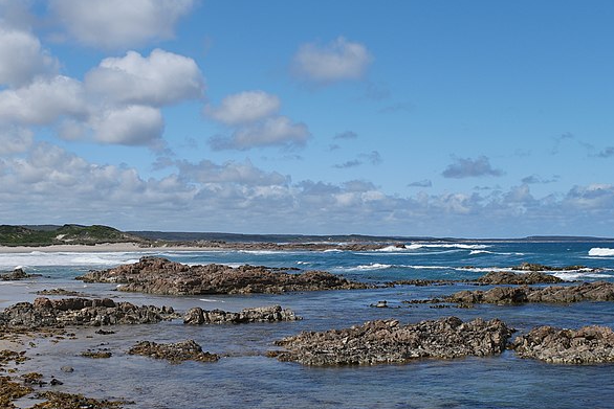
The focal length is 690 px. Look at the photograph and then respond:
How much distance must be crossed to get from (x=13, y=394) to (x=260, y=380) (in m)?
7.98

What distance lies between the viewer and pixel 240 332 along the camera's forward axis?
113 feet

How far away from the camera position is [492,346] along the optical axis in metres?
29.0

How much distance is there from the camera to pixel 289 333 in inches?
1350

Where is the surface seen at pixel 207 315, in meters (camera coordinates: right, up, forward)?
(-5.57, -6.28, 38.11)

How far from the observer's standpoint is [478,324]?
31322mm

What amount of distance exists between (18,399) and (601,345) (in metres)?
22.1

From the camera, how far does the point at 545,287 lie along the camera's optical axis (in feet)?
177

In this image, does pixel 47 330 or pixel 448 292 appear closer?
pixel 47 330

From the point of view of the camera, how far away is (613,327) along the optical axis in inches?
1426

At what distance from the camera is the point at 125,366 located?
24.7 m

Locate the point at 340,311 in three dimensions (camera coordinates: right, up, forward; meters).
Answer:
(2.03, -6.85, 43.65)

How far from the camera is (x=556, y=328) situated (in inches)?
1241

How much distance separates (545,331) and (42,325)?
79.4ft

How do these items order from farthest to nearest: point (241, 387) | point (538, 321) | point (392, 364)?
point (538, 321)
point (392, 364)
point (241, 387)

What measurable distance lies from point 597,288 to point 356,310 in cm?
1913

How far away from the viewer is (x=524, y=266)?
7978 centimetres

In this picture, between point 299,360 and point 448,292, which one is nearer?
point 299,360

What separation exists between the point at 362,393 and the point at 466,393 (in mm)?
3227

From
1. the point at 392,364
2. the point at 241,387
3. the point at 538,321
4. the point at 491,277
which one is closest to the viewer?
the point at 241,387

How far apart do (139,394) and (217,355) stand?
712 centimetres

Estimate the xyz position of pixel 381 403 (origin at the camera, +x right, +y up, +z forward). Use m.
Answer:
(2.18, -5.87, 20.11)

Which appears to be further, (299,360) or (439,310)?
(439,310)
